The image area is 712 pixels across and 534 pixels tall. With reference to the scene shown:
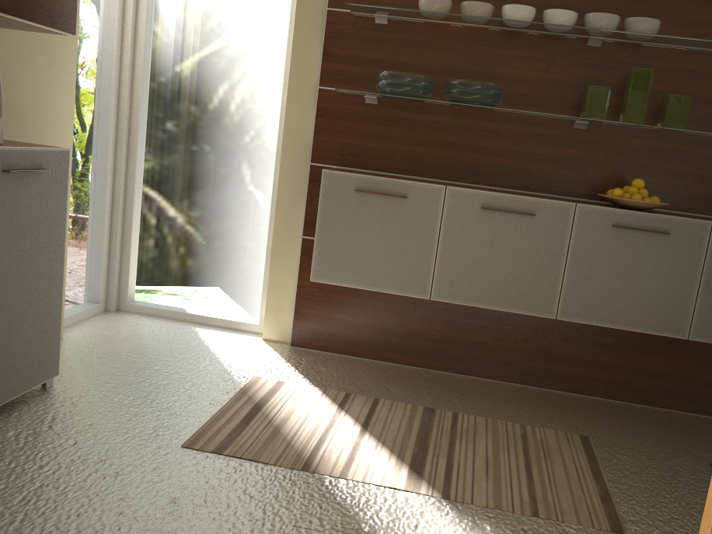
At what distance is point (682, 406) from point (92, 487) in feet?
9.59

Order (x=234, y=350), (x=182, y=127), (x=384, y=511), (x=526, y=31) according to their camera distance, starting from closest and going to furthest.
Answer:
(x=384, y=511), (x=526, y=31), (x=234, y=350), (x=182, y=127)

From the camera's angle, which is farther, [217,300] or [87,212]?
[217,300]

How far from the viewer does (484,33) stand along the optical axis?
3496 millimetres

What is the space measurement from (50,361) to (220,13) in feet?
6.94

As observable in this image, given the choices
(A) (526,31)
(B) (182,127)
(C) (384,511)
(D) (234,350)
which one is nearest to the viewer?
(C) (384,511)

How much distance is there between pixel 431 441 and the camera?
288cm

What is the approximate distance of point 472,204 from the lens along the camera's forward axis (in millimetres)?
3302

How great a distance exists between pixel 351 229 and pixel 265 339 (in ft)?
3.20

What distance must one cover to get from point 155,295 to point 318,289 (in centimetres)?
107

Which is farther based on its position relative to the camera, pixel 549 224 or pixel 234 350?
pixel 234 350

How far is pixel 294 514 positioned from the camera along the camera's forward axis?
2.21m

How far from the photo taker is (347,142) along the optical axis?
146 inches

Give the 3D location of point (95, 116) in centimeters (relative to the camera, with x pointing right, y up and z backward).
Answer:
(-142, 82, -381)

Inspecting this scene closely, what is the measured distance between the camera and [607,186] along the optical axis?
11.5ft

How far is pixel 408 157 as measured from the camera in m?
3.66

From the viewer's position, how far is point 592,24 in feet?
10.5

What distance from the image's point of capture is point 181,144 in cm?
403

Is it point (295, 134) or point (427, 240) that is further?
point (295, 134)

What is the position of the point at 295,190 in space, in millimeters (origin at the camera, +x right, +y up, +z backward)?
(-334, 423, -3833)

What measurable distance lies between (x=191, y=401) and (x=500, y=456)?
133 centimetres

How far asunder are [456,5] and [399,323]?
170cm

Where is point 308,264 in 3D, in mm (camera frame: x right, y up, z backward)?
(-266, 13, -3846)
